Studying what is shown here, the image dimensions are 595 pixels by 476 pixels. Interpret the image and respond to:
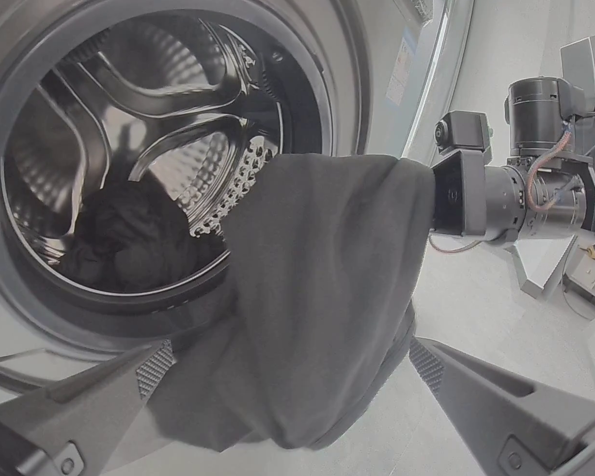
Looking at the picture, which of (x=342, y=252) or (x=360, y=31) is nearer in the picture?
(x=342, y=252)

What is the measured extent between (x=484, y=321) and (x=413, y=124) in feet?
5.006

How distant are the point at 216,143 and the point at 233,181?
9.1 centimetres

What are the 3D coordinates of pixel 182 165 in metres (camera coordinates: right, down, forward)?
(-0.227, -0.143, 0.457)

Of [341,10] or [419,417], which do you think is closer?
[341,10]

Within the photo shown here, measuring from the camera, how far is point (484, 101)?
1639 millimetres

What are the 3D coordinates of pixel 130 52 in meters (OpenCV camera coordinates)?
(-0.255, -0.281, 0.275)

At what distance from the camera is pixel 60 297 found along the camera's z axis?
16.0 centimetres

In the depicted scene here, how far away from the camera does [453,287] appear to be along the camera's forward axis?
1.206 meters

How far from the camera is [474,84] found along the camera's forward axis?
1638 millimetres

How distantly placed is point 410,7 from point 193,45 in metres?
0.354

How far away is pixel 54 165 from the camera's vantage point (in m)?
0.273

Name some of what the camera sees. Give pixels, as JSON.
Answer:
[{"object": "garment", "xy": [305, 290]}]

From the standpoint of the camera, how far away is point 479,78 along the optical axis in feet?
5.249

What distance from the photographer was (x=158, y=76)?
32.7 cm

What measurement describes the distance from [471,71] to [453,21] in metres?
0.450

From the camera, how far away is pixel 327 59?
19.9 cm

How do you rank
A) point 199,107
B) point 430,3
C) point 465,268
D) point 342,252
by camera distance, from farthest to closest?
point 465,268 > point 199,107 > point 430,3 > point 342,252
